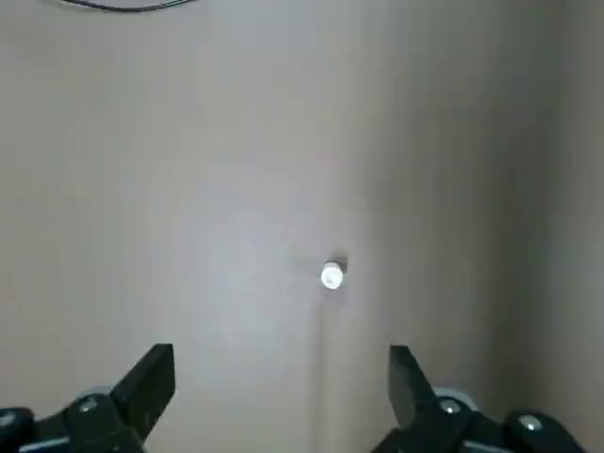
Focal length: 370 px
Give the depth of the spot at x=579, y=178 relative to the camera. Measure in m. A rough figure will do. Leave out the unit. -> 0.58
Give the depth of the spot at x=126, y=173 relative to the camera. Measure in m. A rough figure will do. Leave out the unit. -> 0.61
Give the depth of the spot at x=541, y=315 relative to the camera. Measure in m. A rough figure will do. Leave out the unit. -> 0.60
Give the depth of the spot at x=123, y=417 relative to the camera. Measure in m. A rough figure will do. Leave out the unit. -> 0.11
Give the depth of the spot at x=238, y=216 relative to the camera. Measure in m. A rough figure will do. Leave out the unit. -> 0.61
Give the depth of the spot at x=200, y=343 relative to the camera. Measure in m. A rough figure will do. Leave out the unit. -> 0.64
